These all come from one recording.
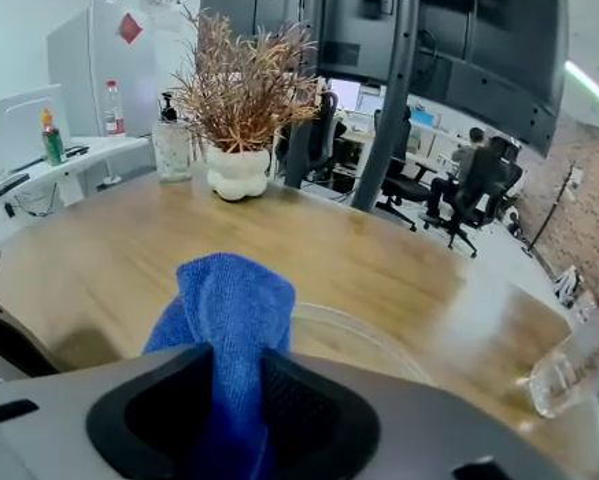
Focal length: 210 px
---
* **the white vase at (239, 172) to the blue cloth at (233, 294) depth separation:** 20.2 cm.
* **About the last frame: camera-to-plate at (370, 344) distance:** 16.8 cm.
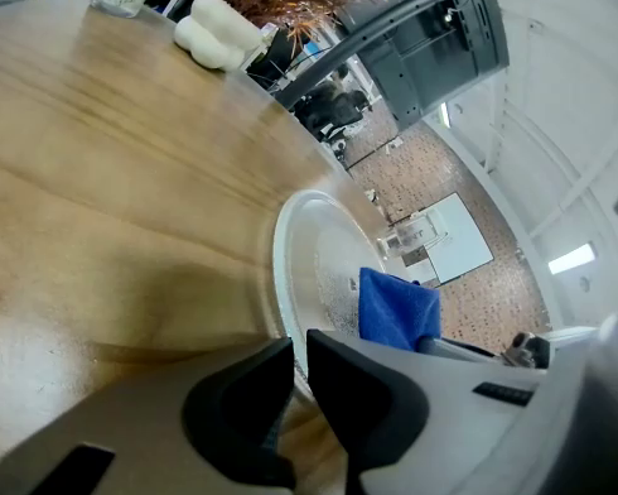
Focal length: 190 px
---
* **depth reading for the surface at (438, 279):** 268.7 cm.
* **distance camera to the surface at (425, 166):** 357.2 cm.
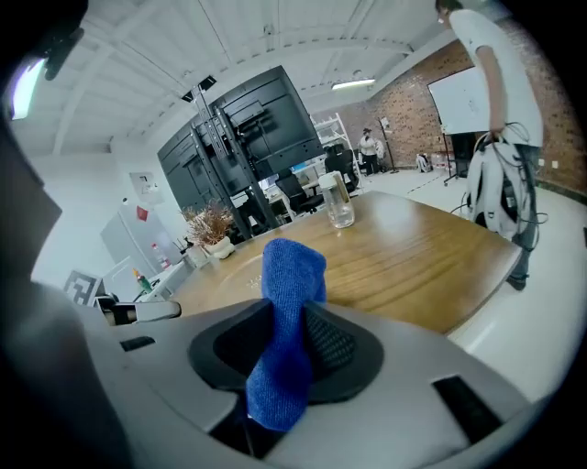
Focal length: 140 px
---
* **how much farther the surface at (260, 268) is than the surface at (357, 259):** 11.6 cm.
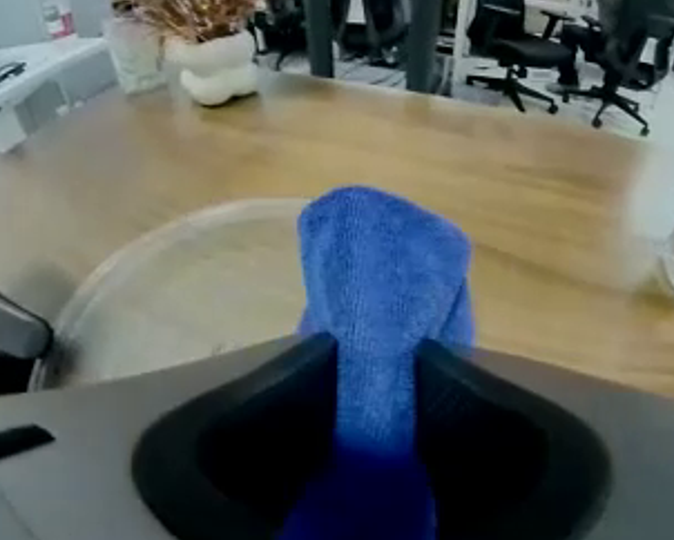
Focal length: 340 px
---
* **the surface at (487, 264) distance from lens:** 21.8 cm.
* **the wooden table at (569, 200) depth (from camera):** 24.8 cm.
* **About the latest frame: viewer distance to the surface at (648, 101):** 180.2 cm.
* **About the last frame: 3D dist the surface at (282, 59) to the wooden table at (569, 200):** 269.4 cm.
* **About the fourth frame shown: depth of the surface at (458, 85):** 189.6 cm.
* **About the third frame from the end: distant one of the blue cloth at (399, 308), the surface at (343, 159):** The surface at (343, 159).
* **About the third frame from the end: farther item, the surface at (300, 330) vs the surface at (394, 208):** The surface at (394, 208).
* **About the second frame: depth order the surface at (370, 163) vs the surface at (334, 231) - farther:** The surface at (370, 163).
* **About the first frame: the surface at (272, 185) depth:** 41.7 cm.
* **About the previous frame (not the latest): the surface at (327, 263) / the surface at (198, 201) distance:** 105.2 cm.
